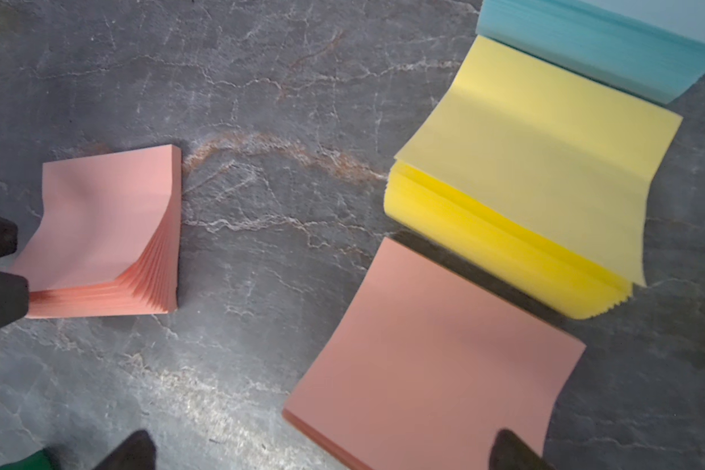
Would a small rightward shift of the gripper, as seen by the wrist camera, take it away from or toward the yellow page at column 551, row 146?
Toward

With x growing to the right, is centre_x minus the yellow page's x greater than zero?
No

